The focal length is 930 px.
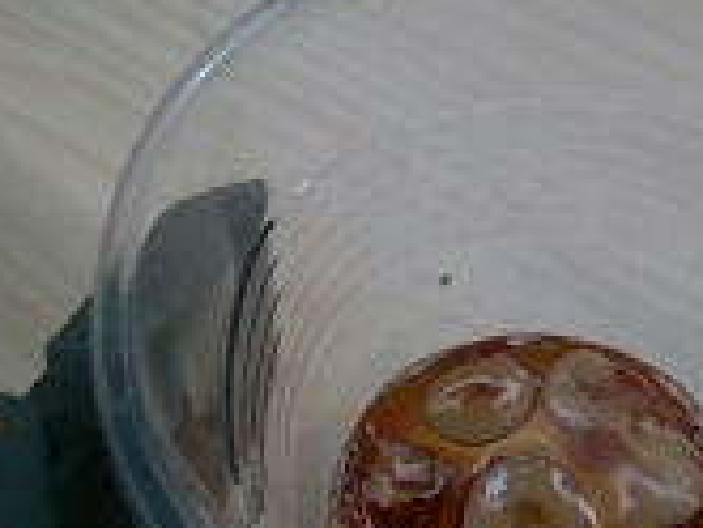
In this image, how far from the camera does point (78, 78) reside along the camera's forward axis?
23.7 cm

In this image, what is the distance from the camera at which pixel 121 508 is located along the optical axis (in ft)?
0.245

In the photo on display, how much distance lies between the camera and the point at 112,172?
0.218 metres

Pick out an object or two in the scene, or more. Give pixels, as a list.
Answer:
- cup [577,163]

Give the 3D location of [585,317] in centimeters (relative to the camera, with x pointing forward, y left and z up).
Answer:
(16.4, -4.2, -0.9)

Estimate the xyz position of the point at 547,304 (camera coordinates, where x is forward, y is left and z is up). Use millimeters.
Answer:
(165, -35, -7)

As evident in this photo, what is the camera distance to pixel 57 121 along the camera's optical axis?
229 mm

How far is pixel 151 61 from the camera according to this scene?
238 millimetres

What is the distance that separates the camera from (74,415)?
7.7cm

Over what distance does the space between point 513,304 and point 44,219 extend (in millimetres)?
109

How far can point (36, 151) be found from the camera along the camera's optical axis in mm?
225

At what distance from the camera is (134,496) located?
73 mm
